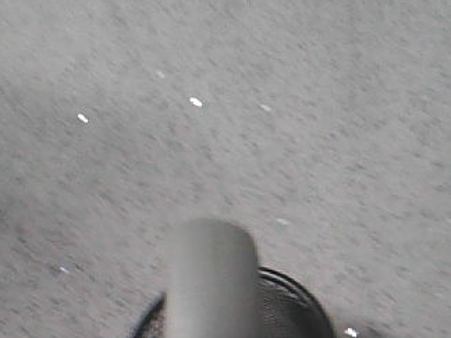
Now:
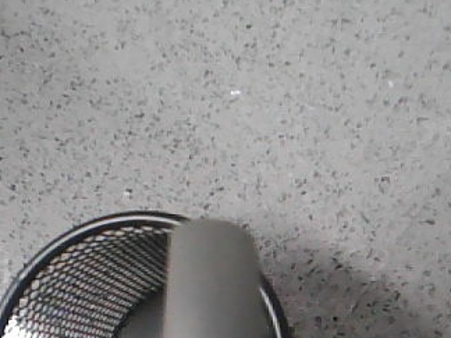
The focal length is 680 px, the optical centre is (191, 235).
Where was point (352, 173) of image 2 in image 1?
[376, 266]
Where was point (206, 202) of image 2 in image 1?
hidden
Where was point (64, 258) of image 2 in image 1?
hidden
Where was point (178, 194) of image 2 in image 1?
hidden
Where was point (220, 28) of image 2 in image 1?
[266, 181]
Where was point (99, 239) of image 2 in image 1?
hidden
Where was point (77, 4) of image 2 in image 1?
[162, 177]
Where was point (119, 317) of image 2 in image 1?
out of view
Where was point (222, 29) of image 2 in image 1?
[268, 182]
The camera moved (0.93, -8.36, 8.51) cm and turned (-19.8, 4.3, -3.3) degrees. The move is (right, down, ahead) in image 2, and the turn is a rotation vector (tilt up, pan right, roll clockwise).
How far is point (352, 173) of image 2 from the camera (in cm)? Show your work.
Same point in image 1: (376, 266)
Lens distortion: small
Corrected for the turn = (376, 266) rotated by (19.8, -4.3, 3.3) degrees = (333, 36)
Disparity in y = 36 - 173 = -137 px
Pixels from centre = 36 - 235 = -199 px
Depth = (focal length * move down - pixels from centre * move ahead) / disparity = (680 * (-8.36) - (-199) * 8.51) / (-137) = (-5684.8 - (-1693.49)) / (-137) = -3991.31 / (-137) = 29.1 cm
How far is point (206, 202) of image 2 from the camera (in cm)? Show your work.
Same point in image 1: hidden, so can't triangulate
Depth ≈ 30.0 cm
